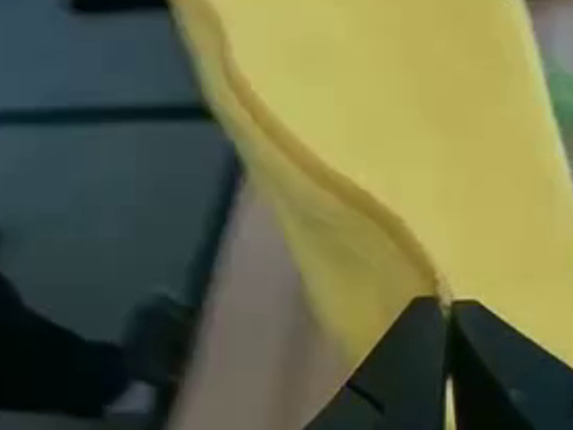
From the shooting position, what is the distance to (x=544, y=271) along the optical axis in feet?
0.468

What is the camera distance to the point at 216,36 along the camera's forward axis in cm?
13.9

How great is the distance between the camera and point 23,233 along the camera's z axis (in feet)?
5.820

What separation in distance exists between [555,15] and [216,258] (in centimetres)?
40.2

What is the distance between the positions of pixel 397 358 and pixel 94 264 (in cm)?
163.0

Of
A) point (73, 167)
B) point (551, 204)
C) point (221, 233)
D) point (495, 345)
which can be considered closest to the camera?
point (495, 345)

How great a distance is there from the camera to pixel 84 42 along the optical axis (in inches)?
87.27

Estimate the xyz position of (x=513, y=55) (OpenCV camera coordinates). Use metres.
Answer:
(0.053, -0.037, 0.151)

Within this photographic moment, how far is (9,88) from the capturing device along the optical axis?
2.170 meters

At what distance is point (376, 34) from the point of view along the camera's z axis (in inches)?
6.03

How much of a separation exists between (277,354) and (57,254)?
1307mm

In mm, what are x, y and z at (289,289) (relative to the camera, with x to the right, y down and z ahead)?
(4, 58, 536)

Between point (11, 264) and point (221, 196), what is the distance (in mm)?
1254

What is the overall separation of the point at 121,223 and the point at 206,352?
48.38 inches

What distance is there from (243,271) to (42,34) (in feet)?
6.546

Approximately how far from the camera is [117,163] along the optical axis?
1.844m

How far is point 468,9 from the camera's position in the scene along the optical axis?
0.154 m

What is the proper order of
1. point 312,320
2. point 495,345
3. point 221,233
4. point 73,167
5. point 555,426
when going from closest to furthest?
point 555,426
point 495,345
point 312,320
point 221,233
point 73,167

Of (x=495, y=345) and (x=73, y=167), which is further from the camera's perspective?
(x=73, y=167)

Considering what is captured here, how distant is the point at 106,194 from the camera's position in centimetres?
178.2

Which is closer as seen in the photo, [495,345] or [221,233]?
[495,345]

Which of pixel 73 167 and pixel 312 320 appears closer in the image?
pixel 312 320

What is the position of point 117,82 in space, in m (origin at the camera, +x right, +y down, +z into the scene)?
(-0.475, -0.383, 2.049)
